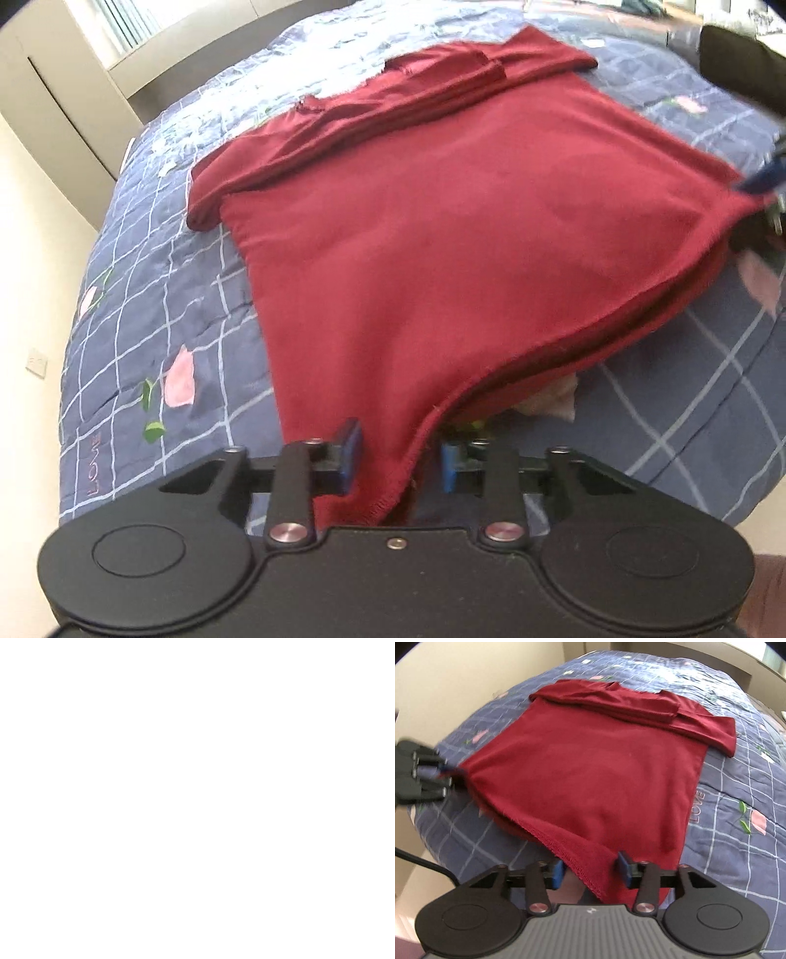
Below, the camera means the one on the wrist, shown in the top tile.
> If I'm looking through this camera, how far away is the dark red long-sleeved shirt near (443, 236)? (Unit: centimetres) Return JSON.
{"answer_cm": 22.7}
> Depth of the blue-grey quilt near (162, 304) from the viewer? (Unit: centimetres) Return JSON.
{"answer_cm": 28.6}
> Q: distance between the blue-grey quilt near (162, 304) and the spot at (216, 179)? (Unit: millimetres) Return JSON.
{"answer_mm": 152}
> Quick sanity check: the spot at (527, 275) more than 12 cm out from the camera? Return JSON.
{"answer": true}
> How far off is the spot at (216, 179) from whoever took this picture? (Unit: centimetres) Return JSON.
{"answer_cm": 33.7}
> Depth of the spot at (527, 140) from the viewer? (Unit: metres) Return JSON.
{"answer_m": 0.258}
